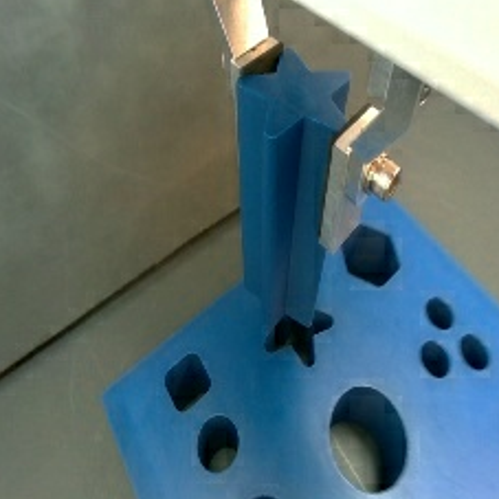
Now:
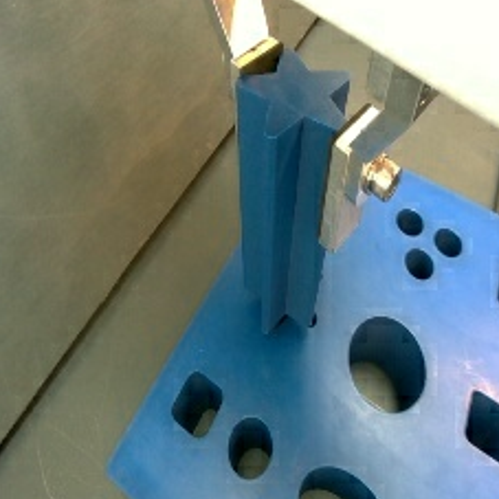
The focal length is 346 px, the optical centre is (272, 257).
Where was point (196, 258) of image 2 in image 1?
[236, 254]
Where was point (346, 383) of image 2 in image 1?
[321, 434]
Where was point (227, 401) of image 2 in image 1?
[212, 392]
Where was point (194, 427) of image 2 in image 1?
[186, 401]
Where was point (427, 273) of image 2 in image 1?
[441, 372]
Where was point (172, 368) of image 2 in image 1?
[177, 340]
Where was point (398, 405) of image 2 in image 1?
[379, 486]
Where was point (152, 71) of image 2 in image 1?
hidden
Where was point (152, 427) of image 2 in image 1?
[146, 381]
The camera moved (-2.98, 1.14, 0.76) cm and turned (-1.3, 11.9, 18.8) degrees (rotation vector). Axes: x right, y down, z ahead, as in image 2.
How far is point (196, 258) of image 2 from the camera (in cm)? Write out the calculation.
In image 1: (236, 254)
Lens distortion: small
Without the rotation = (236, 254) rotated by (1.3, -11.9, -18.8) degrees = (162, 270)
Disparity in x = 162 − 196 = -34 px
Pixels from centre = 162 − 272 = -110 px
Depth = (focal length × move right − pixels from centre × move ahead) ÷ disparity = (346 × (-2.98) − (-110) × 0.76) ÷ (-34) = (-1031.08 − (-83.6)) ÷ (-34) = -947.48 ÷ (-34) = 27.9 cm
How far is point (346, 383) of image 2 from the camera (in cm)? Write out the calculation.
In image 1: (321, 434)
Lens distortion: small, but non-square pixels can throw off triangulation
Depth by eye ≈ 18.3 cm
